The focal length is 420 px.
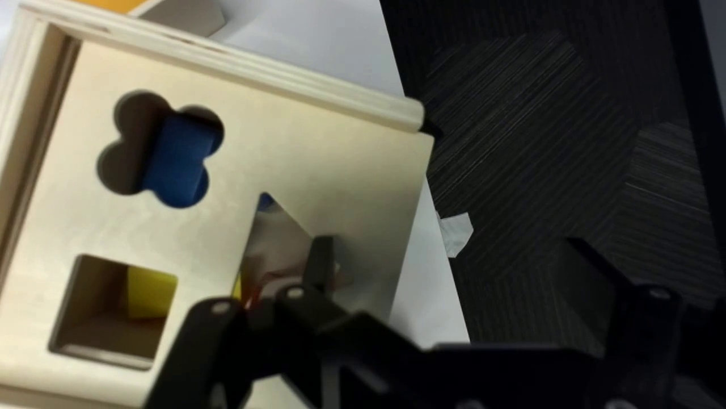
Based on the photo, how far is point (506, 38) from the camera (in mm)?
1122

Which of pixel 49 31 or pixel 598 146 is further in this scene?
pixel 598 146

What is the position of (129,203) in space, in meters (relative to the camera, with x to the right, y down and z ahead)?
(-0.082, -0.001, 0.144)

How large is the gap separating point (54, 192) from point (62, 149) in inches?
0.58

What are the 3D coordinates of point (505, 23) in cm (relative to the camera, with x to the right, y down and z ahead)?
(37.4, -49.4, 112.3)

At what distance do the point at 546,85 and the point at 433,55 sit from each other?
32.6 centimetres

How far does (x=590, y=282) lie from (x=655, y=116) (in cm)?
132.6

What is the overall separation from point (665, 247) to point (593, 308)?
130.4 cm

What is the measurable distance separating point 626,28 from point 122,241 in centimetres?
142.1

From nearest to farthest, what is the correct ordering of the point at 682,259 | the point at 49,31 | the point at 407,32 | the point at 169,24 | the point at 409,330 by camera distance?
the point at 49,31 → the point at 169,24 → the point at 409,330 → the point at 407,32 → the point at 682,259

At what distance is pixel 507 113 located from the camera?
43.93 inches

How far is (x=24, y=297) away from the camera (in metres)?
0.14

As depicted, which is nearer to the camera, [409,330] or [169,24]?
[169,24]

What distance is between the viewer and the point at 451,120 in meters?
1.09

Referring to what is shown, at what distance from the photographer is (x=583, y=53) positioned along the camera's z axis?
1.16 metres

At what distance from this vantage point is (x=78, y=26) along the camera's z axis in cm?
13.5

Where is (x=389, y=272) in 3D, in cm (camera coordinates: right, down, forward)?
(0.9, 2.6, 16.2)

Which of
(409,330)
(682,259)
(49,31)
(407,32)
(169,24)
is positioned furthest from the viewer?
(682,259)

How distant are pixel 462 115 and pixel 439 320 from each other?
887 millimetres

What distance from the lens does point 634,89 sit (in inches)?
46.45

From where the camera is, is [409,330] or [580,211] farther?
[580,211]

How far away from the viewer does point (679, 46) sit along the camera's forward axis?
1194 mm

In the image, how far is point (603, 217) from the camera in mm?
1152
